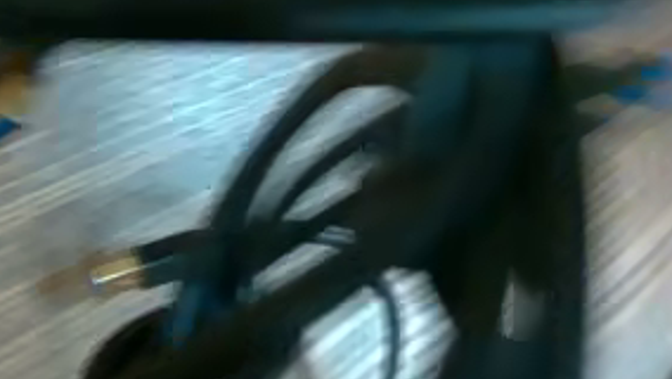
Q1. Compare the depth of the surface at (107, 361) and the surface at (635, 41); which is closer to the camera? Answer in a sentence.
A1. The surface at (107, 361) is the nearer one.

Q2. Please report the distance between the lens and the surface at (403, 294). Answer in a sentence.
A2. It's 30.1 cm away.

Q3. How far from the camera would you say the surface at (60, 176) is? Answer in a sentence.
A3. I'd estimate 19.6 cm.

Q4. How far off is the surface at (20, 69) from whoever took this picture? Tell me briefly.
A4. Roughly 18.9 cm.

Q5. Say the depth of the surface at (609, 65). Tell me briefly.
A5. About 42.6 cm from the camera.

Q6. Depth of the surface at (666, 337) from the viewer? Answer in a sentence.
A6. Its depth is about 49.4 cm.

